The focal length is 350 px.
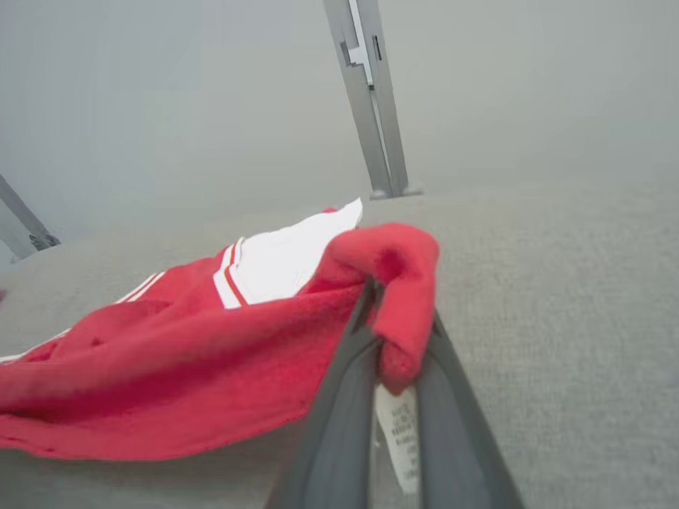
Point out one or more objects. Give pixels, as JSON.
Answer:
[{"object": "fabric", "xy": [163, 367]}, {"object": "care label", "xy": [399, 435]}]

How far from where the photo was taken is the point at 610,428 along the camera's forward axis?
5.45 inches

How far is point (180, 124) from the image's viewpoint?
72.4 centimetres

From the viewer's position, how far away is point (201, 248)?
0.389 meters

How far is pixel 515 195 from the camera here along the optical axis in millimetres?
315

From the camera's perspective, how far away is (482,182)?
0.625 metres

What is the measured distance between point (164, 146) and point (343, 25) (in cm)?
45.1

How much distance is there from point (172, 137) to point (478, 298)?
28.85 inches

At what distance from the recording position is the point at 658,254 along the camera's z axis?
207mm

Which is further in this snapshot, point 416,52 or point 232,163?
point 232,163

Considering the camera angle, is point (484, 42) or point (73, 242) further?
point (73, 242)

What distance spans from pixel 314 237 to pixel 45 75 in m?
0.809

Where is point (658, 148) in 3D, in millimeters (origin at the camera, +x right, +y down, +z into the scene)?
(527, -176, 510)

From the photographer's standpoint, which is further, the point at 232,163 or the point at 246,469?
the point at 232,163

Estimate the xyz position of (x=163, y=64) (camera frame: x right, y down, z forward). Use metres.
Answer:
(-0.315, -0.342, 0.660)

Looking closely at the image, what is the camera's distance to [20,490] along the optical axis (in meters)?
0.210

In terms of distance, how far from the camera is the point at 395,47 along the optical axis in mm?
538

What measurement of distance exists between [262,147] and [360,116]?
210 millimetres
